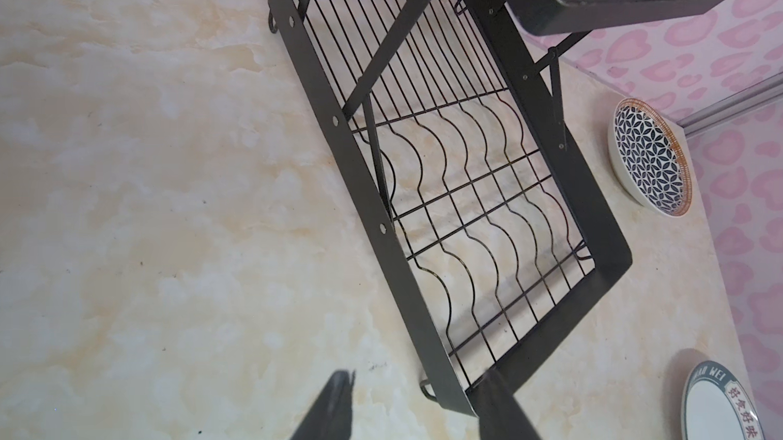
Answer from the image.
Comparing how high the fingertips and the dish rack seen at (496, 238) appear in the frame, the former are lower.
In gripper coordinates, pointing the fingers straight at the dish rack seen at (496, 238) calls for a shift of 9.6 cm right and 14.2 cm down.
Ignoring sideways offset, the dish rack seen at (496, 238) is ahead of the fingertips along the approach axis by 27.8 cm.
